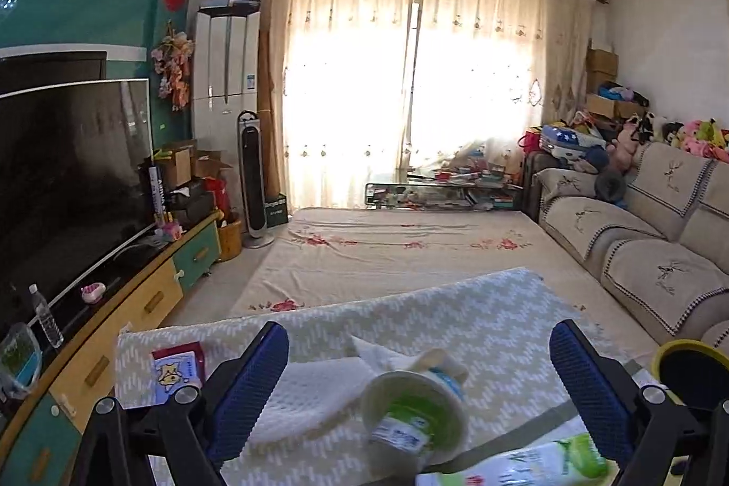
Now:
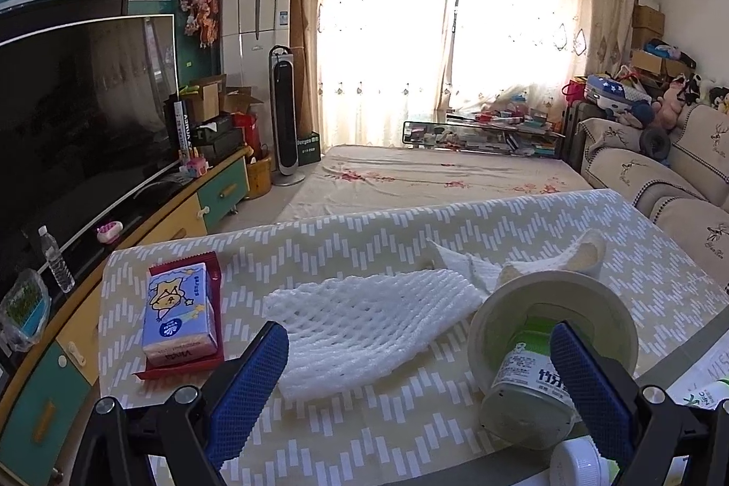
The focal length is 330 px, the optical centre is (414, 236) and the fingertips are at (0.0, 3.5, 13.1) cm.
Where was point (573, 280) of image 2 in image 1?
[416, 377]
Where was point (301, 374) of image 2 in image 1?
[261, 427]
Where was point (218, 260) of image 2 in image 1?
[202, 347]
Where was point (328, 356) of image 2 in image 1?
[278, 416]
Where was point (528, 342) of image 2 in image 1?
[393, 412]
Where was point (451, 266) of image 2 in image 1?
[362, 354]
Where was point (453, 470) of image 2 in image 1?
out of view
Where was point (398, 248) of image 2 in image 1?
[329, 338]
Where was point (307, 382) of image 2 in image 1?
[265, 432]
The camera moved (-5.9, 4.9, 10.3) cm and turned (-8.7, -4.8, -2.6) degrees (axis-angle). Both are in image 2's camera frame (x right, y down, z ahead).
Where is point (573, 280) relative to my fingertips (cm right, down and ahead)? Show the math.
Same point in image 1: (416, 377)
Lens distortion: too large to triangulate
Estimated depth ≈ 14.3 cm
Right of the camera ≈ 7.6 cm
Down from the camera ≈ 2.1 cm
Offset = (right, down, depth) - fingertips = (7.6, 2.1, 14.3) - (0.0, 3.5, 13.1) = (7.6, -1.4, 1.2) cm
Would closing now pinch that exact spot? no
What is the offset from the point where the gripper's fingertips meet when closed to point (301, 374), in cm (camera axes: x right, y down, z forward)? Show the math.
Same point in image 1: (261, 427)
Lens distortion: too large to triangulate
Estimated depth ≈ 15.6 cm
Right of the camera ≈ -6.0 cm
Down from the camera ≈ 7.3 cm
Offset = (right, down, depth) - fingertips = (-6.0, 7.3, 15.6) - (0.0, 3.5, 13.1) = (-6.0, 3.8, 2.5) cm
Would closing now pinch that exact spot? no
